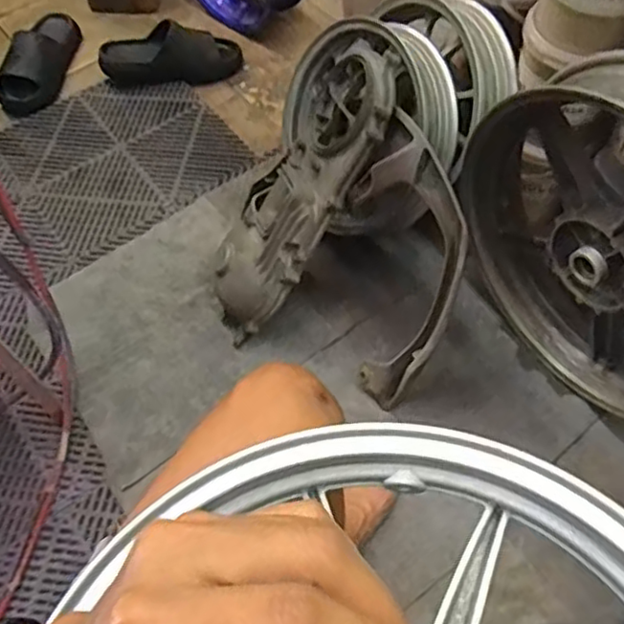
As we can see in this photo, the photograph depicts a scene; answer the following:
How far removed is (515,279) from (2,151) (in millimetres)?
1005

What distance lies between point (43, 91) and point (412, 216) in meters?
0.86

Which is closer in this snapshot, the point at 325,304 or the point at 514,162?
the point at 514,162

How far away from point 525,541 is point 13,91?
1277mm

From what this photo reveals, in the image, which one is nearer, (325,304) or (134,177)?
(325,304)

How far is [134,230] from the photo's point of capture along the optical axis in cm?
119.0

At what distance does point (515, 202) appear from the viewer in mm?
996

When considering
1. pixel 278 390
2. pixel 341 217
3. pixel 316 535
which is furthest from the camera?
pixel 341 217

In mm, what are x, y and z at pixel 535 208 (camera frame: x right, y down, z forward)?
(364, -169, 1070)

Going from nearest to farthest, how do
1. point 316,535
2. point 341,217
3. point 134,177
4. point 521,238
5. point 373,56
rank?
point 316,535 → point 373,56 → point 521,238 → point 341,217 → point 134,177

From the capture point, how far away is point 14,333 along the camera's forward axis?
3.570ft

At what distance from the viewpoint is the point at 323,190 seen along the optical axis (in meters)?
0.91

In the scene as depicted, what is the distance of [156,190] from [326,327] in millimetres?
446

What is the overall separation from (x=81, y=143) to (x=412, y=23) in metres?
0.67

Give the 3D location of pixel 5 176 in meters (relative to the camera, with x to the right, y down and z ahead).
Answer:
(-0.585, -0.258, 1.276)

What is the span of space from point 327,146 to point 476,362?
0.38 meters

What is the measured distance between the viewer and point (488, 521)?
1.211ft

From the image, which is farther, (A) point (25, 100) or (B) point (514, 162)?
(A) point (25, 100)

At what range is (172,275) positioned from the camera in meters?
1.13

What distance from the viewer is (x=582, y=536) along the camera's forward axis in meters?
0.35

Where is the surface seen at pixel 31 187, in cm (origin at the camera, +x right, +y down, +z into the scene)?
(-52.3, -23.3, 124.7)

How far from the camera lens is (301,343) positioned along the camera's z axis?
102.1 cm

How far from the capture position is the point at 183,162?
127.1 centimetres
